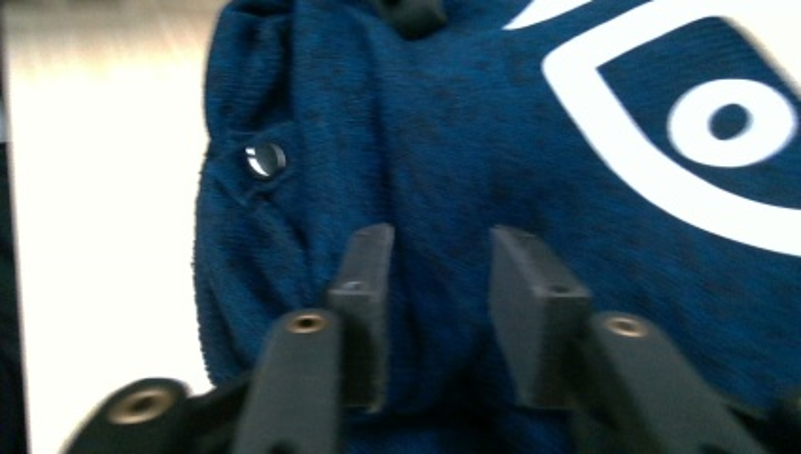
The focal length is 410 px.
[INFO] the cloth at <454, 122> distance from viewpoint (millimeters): 147
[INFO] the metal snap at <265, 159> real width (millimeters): 14
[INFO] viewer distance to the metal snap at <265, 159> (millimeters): 145
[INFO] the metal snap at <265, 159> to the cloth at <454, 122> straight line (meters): 0.068
